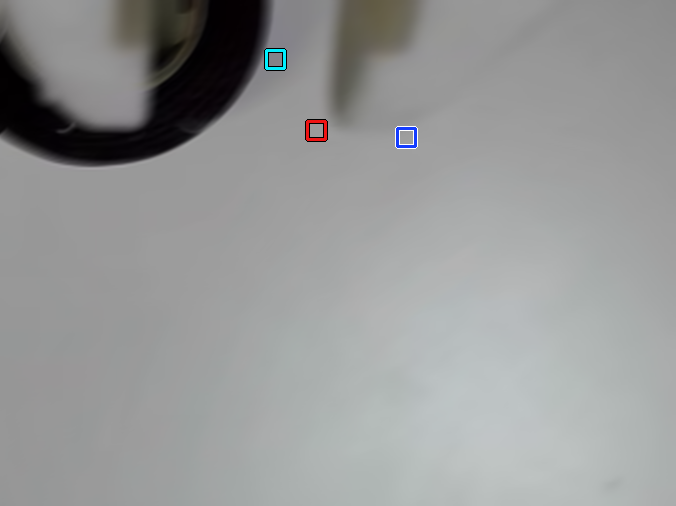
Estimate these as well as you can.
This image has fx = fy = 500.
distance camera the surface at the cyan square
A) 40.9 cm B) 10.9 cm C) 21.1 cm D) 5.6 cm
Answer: C
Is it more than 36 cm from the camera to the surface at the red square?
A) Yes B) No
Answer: B
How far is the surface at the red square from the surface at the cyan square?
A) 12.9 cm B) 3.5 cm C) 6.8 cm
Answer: B
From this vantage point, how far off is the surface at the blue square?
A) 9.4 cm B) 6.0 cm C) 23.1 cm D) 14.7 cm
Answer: C
